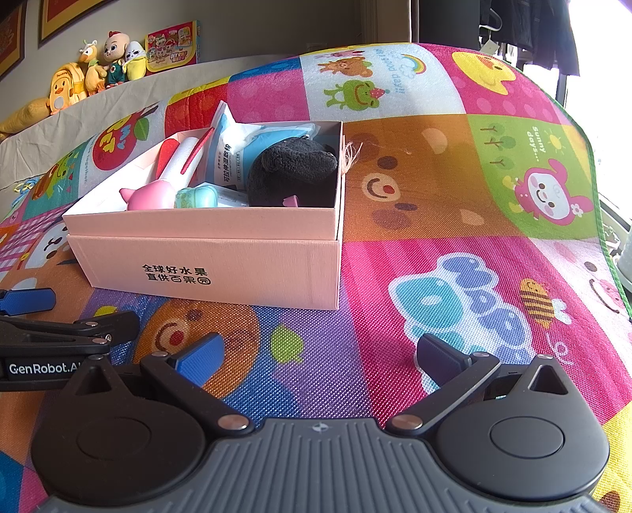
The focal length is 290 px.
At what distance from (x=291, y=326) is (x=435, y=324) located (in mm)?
86

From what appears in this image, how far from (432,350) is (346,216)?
16.6 cm

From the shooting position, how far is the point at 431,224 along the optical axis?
255 millimetres

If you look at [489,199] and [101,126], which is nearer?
[489,199]

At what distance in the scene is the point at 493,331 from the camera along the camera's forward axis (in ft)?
0.522

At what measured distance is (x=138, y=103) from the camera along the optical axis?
0.812m

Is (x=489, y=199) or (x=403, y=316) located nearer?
(x=403, y=316)

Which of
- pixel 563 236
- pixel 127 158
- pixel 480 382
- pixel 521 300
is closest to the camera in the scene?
pixel 480 382

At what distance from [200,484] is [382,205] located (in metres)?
0.271

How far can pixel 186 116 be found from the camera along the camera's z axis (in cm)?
32.9

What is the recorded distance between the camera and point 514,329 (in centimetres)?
15.8

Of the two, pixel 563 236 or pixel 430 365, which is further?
pixel 563 236

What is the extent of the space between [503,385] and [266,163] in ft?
0.610

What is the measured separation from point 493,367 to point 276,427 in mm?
62

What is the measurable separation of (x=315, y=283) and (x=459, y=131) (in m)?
0.289

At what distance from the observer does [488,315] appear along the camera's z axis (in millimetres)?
170

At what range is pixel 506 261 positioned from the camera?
0.703ft

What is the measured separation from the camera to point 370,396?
132 mm

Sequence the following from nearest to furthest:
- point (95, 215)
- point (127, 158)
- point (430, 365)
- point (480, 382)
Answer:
point (480, 382) → point (430, 365) → point (95, 215) → point (127, 158)

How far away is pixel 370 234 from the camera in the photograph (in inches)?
9.48

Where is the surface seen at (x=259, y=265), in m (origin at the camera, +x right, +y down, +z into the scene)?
(-0.033, 0.000, 0.155)

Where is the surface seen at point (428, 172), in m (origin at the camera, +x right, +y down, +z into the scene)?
(0.123, -0.107, 0.308)

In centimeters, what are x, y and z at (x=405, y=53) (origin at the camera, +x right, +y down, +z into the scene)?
(12.4, -31.2, 33.4)
